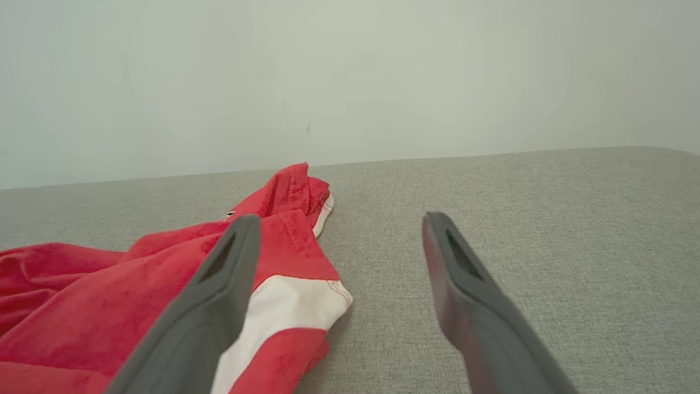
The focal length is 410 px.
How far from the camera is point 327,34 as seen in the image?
58.8cm

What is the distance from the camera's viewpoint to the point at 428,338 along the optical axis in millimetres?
234

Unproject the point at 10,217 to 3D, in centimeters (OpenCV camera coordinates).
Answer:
(-37.8, 2.3, 45.2)

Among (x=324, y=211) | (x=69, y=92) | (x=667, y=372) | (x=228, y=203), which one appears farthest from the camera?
(x=69, y=92)

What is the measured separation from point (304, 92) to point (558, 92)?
1.209 ft

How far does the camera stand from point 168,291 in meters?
0.243

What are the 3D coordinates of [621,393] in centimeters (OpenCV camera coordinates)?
(13.4, 9.7, 19.3)

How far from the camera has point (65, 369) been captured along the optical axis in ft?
0.728

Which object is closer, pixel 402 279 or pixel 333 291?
pixel 333 291

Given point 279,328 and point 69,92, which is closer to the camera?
point 279,328

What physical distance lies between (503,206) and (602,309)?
0.420ft

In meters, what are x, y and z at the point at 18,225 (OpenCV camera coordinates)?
(-0.347, 0.030, 0.425)

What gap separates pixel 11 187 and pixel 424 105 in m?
0.773

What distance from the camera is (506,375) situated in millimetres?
67

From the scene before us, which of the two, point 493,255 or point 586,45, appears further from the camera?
point 586,45

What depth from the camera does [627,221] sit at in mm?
315

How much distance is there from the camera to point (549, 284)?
259 millimetres

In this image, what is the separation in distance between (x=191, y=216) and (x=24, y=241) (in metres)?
0.159

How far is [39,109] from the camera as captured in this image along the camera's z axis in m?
0.690

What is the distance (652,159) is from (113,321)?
20.26 inches

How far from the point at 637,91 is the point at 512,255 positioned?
445 millimetres

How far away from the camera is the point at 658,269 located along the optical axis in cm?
26.1

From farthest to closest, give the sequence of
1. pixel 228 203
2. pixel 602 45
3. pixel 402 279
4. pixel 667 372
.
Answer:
pixel 602 45, pixel 228 203, pixel 402 279, pixel 667 372
